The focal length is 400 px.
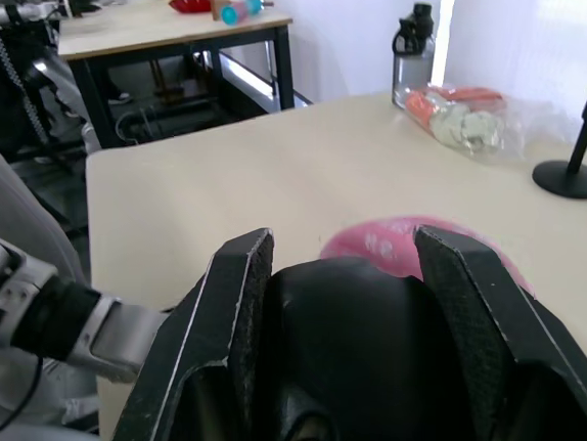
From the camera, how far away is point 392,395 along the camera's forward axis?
2.51 inches

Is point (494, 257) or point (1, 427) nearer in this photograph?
point (494, 257)

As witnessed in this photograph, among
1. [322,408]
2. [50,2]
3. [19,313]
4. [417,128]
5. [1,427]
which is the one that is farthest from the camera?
[50,2]

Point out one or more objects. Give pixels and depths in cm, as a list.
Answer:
- black handle (351, 365): 6.6 cm

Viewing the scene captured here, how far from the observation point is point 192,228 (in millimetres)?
564

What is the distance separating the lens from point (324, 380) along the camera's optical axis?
0.212ft

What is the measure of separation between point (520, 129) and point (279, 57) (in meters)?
1.039

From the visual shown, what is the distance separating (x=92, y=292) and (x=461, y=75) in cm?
87.7

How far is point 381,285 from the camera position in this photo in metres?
0.079

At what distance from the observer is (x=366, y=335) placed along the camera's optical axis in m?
0.070

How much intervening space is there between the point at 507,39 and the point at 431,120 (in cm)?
26.6

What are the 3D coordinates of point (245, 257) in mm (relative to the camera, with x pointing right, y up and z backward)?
(-9, -7, -75)

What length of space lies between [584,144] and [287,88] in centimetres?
114.1

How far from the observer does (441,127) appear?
2.207 feet

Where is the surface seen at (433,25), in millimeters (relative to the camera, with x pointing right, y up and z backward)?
(266, 373, -748)

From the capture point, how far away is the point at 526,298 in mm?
62

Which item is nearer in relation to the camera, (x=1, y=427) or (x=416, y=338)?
(x=416, y=338)

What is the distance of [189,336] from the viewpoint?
0.199ft
